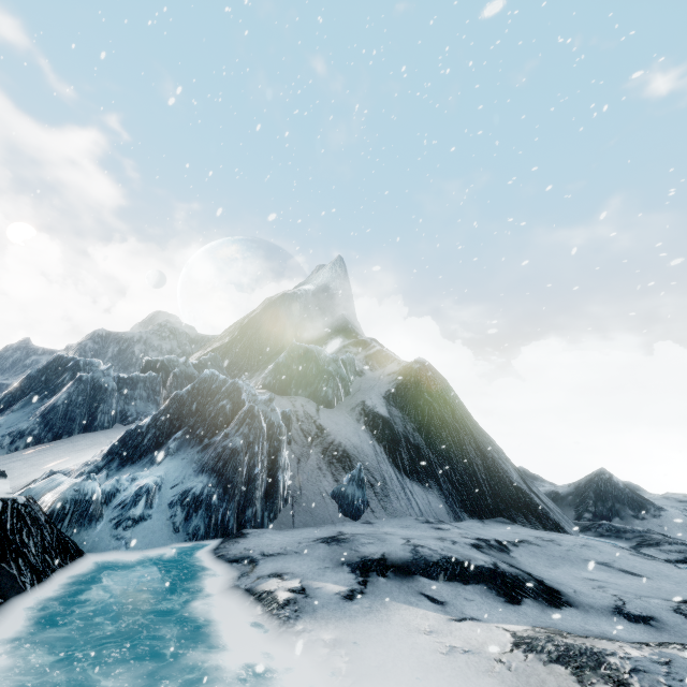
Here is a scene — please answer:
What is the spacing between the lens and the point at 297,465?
51.5ft

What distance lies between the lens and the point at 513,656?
4.95m

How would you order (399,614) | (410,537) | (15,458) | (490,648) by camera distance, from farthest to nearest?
1. (15,458)
2. (410,537)
3. (399,614)
4. (490,648)

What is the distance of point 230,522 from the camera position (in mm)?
10844

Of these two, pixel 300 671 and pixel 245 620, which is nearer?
pixel 300 671

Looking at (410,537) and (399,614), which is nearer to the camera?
(399,614)

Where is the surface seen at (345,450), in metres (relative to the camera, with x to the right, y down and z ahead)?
(0.08, 5.34, 17.19)

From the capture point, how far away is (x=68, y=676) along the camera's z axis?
424cm

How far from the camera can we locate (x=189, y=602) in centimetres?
630

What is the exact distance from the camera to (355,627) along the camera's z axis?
560 centimetres

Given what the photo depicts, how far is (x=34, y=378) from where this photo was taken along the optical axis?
22.0 metres

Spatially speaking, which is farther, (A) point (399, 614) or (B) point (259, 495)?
(B) point (259, 495)

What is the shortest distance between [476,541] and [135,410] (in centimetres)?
2294

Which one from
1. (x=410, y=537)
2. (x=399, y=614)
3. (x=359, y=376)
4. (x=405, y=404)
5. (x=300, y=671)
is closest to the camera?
(x=300, y=671)

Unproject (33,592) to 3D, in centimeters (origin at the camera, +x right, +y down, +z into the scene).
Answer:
(-521, 418, 578)

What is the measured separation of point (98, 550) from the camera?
314 inches

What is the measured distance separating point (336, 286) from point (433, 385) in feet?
98.1

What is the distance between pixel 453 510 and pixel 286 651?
1354 cm

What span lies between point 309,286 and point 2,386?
60009mm

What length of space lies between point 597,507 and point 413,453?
58.0 ft

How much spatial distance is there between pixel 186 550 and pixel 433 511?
10.6 metres

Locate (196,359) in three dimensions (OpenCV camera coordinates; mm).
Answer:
(-15530, 1650, 36406)

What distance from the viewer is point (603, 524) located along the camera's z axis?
20.0 m
